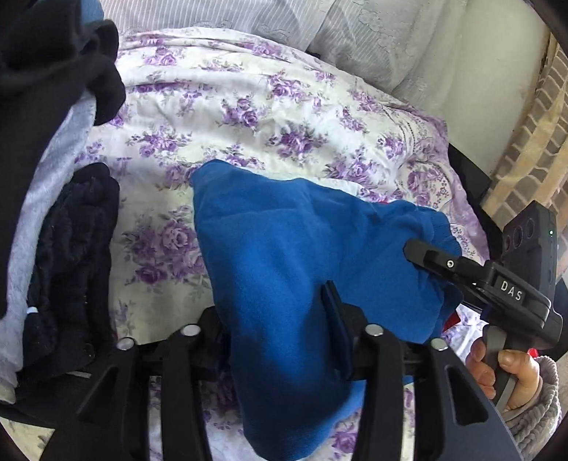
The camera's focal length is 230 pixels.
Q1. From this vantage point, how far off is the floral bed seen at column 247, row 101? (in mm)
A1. 219 millimetres.

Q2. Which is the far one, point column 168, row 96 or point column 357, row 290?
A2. Point column 168, row 96.

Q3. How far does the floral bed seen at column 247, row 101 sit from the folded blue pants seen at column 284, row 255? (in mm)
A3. 197 millimetres.

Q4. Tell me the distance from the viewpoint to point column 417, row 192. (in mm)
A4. 368 millimetres.

